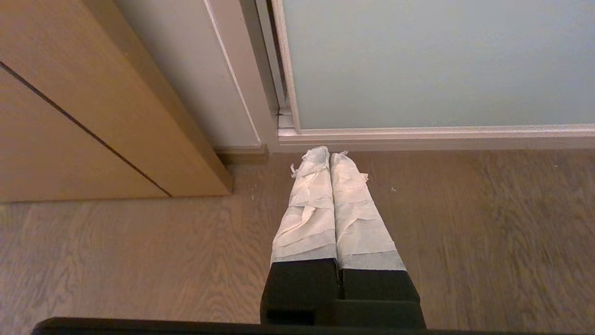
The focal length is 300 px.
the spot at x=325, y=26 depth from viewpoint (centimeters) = 48.8
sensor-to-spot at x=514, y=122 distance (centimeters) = 72.5
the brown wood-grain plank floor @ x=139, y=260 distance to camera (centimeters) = 74.1
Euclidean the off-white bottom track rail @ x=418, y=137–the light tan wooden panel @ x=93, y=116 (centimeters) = 69.3
